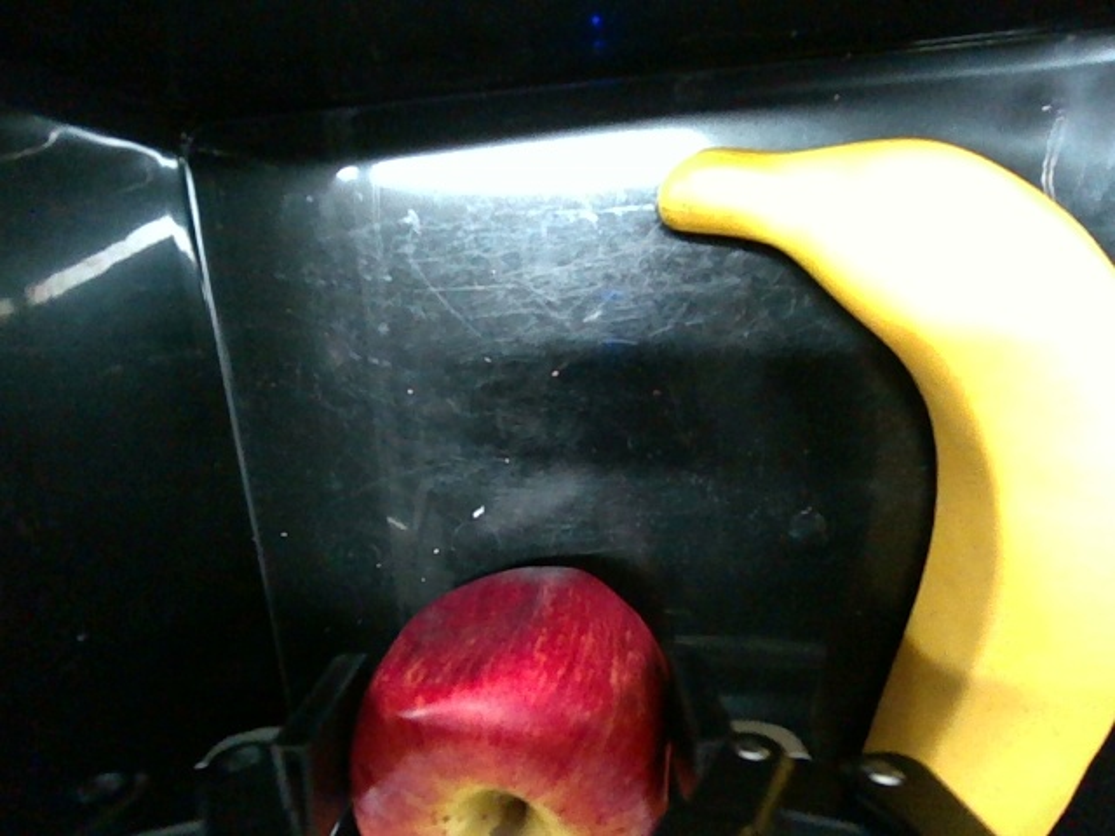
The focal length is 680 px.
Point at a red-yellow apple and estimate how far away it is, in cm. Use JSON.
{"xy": [514, 699], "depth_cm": 12.2}
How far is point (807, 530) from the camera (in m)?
0.172
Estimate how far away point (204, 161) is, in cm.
16.6
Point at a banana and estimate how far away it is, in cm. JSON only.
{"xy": [993, 438], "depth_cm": 13.3}
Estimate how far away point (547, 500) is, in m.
0.178
